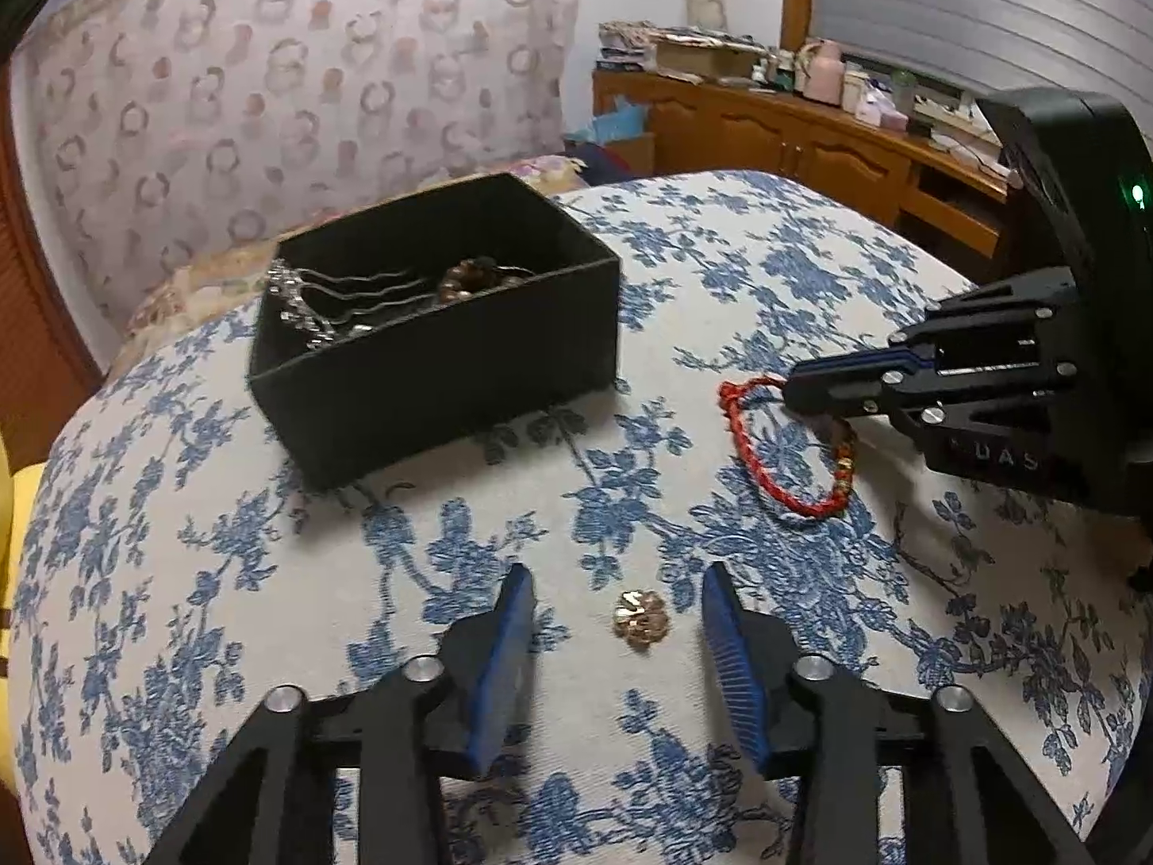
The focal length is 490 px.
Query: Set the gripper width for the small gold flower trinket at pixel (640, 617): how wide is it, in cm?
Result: 1.5 centimeters
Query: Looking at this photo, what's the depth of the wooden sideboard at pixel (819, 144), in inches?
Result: 44.4 inches
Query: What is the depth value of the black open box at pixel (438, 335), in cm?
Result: 13.9 centimeters
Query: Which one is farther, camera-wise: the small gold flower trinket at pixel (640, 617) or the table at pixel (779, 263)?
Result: The table
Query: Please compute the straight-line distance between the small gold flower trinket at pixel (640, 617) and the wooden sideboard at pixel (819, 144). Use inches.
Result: 58.7 inches
